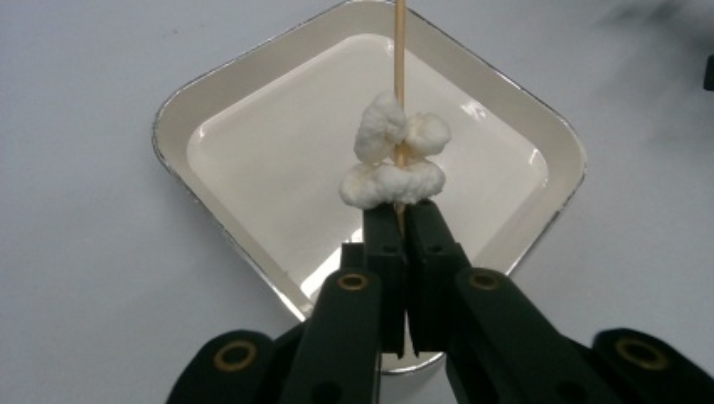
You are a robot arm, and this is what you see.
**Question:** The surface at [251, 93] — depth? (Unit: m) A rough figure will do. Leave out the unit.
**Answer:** 0.18

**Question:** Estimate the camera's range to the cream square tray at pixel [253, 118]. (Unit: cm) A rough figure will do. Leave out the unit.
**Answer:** 18

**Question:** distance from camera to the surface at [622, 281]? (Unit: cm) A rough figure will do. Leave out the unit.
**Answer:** 16

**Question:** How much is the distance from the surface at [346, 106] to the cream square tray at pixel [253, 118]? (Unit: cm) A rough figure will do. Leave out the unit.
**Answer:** 5

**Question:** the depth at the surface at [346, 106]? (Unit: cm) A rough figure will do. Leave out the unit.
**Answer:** 18

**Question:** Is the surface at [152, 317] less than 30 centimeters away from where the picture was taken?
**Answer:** yes

